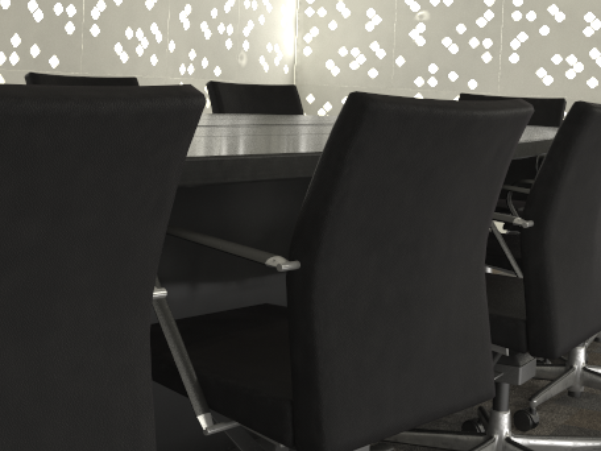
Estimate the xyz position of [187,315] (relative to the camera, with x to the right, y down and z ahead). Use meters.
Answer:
(-0.20, 0.16, 2.07)

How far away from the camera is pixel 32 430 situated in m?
1.06

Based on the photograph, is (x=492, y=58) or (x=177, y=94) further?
(x=492, y=58)

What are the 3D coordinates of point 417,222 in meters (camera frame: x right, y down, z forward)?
(0.15, 0.00, 1.52)

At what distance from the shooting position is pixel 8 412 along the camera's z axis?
3.42 feet

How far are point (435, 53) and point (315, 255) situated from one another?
4.72 m

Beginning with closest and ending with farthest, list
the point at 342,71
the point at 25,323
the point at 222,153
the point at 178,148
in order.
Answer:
the point at 25,323 → the point at 178,148 → the point at 222,153 → the point at 342,71

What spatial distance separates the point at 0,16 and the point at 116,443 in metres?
3.58

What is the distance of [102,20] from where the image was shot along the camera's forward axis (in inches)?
195

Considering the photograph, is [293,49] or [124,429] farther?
[293,49]

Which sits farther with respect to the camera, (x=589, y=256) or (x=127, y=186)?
(x=589, y=256)

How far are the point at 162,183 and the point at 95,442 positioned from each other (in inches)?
9.7

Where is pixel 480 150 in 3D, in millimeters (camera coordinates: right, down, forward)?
(243, -100, 1567)

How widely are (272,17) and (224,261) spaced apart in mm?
4176

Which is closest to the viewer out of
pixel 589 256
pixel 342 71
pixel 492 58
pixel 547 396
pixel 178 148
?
pixel 178 148

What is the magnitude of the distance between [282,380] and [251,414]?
6 cm

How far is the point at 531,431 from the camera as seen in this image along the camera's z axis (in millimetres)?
2675

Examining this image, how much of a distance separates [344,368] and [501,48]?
180 inches

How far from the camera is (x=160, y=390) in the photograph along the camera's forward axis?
2.03 m

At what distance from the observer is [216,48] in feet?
18.8

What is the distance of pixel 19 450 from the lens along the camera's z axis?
3.46ft

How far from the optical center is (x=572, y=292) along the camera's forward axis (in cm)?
209

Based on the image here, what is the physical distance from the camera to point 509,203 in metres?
2.69
